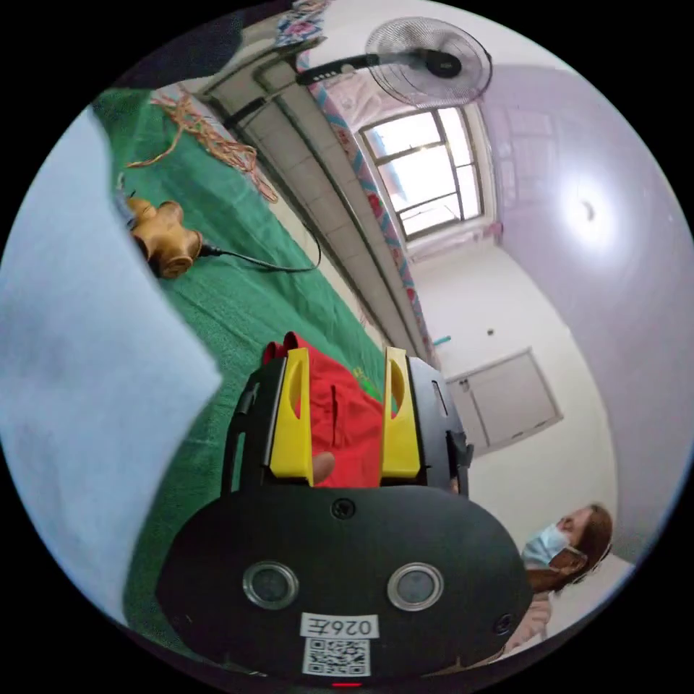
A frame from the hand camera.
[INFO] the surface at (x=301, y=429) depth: 3 inches
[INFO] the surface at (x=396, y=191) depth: 100 inches
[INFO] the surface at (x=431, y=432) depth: 3 inches
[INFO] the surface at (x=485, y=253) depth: 124 inches
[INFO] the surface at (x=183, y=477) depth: 4 inches
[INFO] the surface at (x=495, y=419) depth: 83 inches
